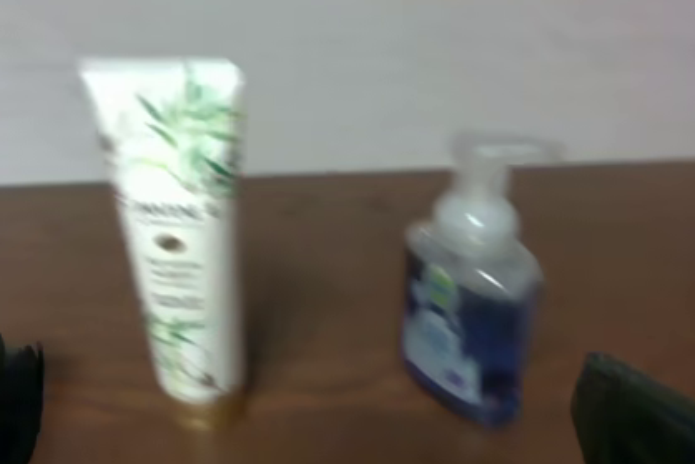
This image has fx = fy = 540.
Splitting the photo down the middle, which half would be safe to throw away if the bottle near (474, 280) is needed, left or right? left
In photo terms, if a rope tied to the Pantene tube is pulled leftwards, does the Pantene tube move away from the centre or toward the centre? away from the centre
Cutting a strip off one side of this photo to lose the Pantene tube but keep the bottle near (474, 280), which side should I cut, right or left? left
